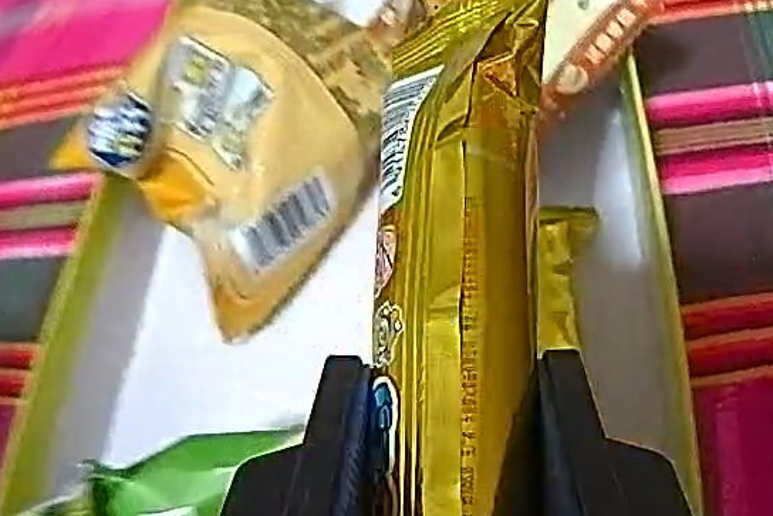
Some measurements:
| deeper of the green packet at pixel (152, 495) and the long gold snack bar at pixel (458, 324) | The green packet |
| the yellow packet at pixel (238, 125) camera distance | 23.2 centimeters |
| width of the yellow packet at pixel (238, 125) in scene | 7.7 centimeters |
